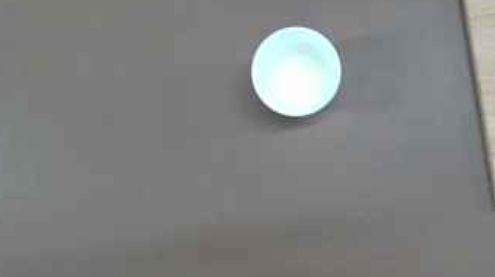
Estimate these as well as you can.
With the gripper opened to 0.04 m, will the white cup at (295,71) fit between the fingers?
no
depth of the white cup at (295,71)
56.8 cm
